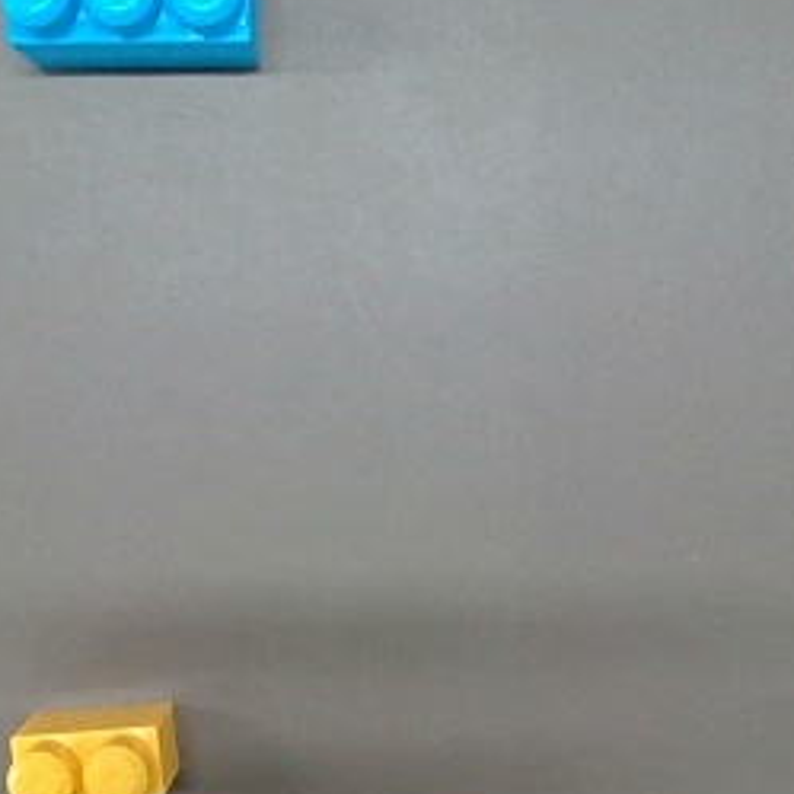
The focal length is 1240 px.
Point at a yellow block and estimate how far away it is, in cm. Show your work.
Position in the image: (110, 757)
Edge pixels: (12, 766), (177, 752)
Apparent size = √((177 - 12)² + (766 - 752)²) = 166 px
Physical size ≈ 6.8 cm
Distance from the camera = focal length · physical size / apparent size = 1240 · 6.8 / 166 = 50.8 cm
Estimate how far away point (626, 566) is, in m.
0.532
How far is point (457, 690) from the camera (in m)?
0.542
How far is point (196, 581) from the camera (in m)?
0.538
